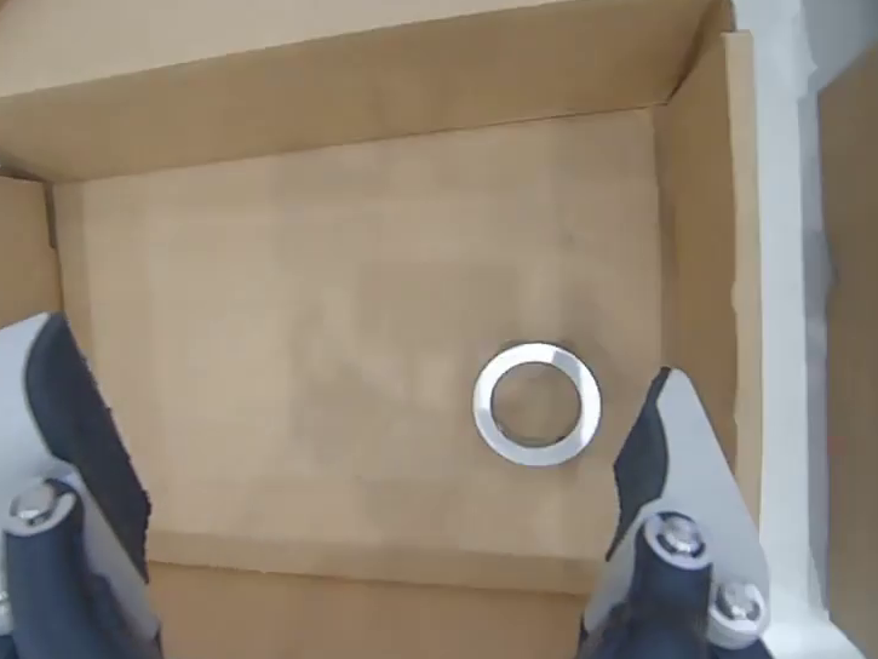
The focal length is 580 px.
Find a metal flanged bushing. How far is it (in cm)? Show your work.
Position in the image: (529, 354)
Edges: (472, 404), (600, 404)
Size in the image = 600 - 472 = 128 px
Actual size ≈ 4.9 cm
Distance = focal length * actual size / size in the image = 580 * 4.9 / 128 = 22.2 cm
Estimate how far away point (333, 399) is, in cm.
27.0
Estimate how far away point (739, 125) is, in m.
0.16
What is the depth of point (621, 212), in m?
0.23
